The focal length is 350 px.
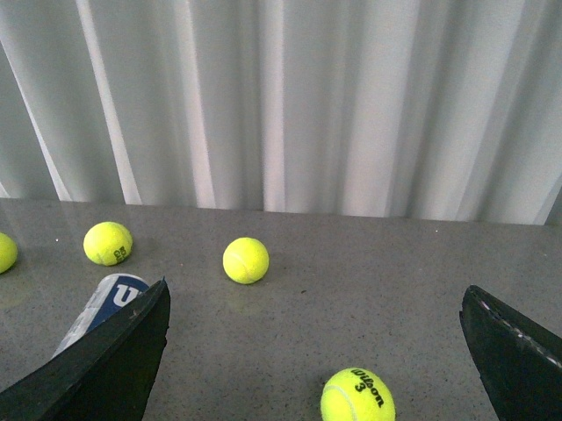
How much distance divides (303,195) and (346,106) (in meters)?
0.189

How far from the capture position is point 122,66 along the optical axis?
0.578 metres

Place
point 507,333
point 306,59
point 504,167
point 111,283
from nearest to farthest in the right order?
point 507,333 → point 111,283 → point 306,59 → point 504,167

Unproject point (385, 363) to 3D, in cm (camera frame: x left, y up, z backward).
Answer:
(-12.3, -17.5, -40.8)

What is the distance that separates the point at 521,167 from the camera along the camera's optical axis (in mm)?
659

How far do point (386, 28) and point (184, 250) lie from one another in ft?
1.580

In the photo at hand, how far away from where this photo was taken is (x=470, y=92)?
1.900 feet

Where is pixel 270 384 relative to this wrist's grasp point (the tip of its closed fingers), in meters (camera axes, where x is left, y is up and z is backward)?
(0.020, -0.165, -0.283)

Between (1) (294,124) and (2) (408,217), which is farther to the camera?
(2) (408,217)

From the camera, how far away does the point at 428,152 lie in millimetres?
665

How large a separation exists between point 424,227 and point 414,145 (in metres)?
0.160

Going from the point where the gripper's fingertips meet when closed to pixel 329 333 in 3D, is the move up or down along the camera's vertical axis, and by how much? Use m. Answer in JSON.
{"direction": "down", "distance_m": 0.130}

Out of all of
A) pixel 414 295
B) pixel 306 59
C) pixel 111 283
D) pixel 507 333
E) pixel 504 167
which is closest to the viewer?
pixel 507 333

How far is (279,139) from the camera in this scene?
2.081 feet

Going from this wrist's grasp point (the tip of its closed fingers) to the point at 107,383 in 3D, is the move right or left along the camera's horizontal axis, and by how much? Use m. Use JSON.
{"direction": "left", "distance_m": 0.043}

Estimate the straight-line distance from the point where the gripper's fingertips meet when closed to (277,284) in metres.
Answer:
0.433

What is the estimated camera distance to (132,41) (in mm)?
567

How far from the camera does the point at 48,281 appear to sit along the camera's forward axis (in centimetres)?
52.2

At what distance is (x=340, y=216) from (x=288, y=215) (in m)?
0.104

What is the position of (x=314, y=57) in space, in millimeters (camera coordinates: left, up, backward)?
(-54, 257, -567)

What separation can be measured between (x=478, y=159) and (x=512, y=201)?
0.141 metres

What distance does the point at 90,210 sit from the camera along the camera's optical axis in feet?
2.319

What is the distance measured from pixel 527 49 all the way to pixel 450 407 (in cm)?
54.4

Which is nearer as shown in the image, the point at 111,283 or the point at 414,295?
the point at 111,283

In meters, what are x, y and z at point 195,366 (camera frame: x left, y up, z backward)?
(0.099, -0.175, -0.402)

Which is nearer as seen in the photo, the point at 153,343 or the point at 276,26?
the point at 153,343

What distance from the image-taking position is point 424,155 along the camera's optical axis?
67.5 cm
